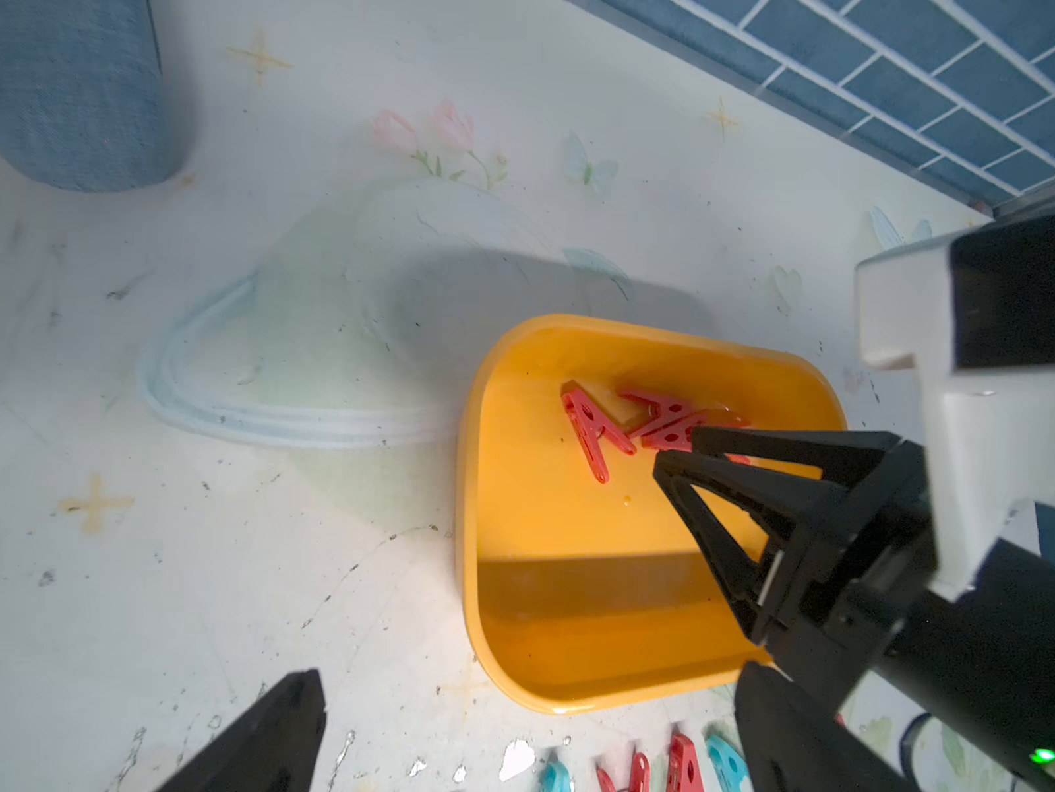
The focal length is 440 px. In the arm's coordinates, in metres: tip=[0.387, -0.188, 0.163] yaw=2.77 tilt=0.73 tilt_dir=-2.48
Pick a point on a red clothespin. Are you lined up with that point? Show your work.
Red clothespin: at (593, 424)
Spot straight below the gripper: (409, 566)
Error right in the picture ≈ 0.101 m
Error up in the picture ≈ 0.072 m
Picture right, in the arm's axes = (cos(yaw), sin(yaw)) = (cos(2.77), sin(2.77)) = (-0.932, 0.363)
Picture up, in the arm's axes = (-sin(yaw), cos(yaw)) = (-0.363, -0.932)
Move = error right · picture right + error up · picture up = 0.101 · (-0.932, 0.363) + 0.072 · (-0.363, -0.932) = (-0.120, -0.030) m
Target = tip + move = (0.387, -0.188) + (-0.120, -0.030) = (0.267, -0.218) m
Length of the move = √((-0.120)² + (-0.030)²) = 0.124 m
Lined up (within 0.02 m)? 0.124 ≥ 0.02, so no
